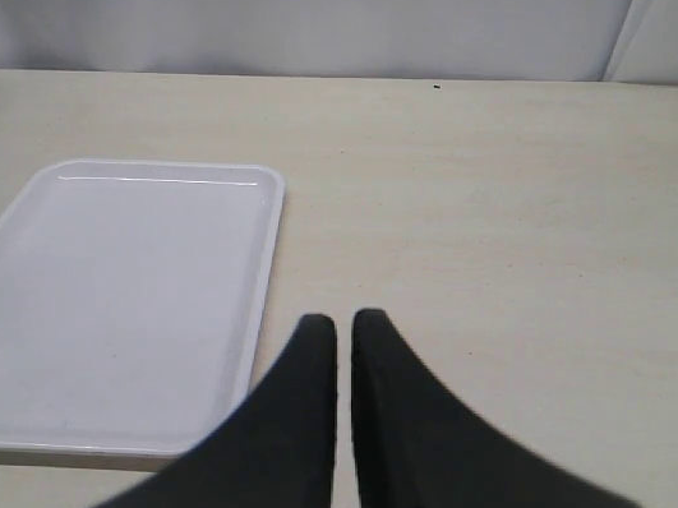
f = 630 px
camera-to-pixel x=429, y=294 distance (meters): 0.391
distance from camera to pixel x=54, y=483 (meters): 0.293
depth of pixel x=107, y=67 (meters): 0.674
